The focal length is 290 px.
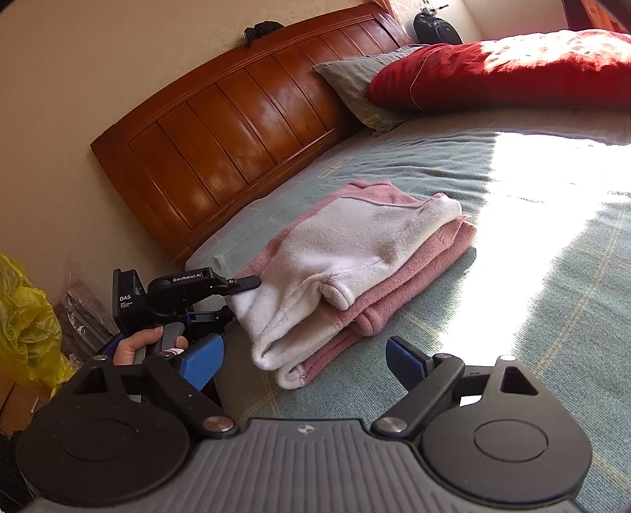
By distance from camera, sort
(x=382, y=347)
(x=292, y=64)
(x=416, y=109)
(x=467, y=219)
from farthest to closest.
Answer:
(x=292, y=64) → (x=416, y=109) → (x=467, y=219) → (x=382, y=347)

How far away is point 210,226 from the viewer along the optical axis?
36.79 inches

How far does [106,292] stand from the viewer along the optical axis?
92.2 centimetres

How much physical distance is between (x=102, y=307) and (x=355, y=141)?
1.08 m

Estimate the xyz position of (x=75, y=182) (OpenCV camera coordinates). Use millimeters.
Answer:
(-833, -319, 786)

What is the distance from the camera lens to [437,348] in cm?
20.3

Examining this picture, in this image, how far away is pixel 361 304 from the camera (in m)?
0.24

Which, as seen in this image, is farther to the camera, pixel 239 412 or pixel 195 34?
pixel 195 34

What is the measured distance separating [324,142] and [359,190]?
69.6 centimetres

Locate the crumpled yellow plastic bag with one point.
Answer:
(24,320)

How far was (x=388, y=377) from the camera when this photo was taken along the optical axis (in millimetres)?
209

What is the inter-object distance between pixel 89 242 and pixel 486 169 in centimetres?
116.9

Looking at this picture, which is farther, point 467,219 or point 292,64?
point 292,64

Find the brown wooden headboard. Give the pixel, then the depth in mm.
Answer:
(237, 130), 902 mm

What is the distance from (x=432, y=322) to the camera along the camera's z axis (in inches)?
8.90

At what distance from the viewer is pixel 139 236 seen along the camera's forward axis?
3.057 ft

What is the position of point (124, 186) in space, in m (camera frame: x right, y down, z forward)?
(-0.597, -0.277, 0.807)

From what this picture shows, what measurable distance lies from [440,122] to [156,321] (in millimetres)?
767

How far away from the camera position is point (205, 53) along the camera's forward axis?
33.20 inches
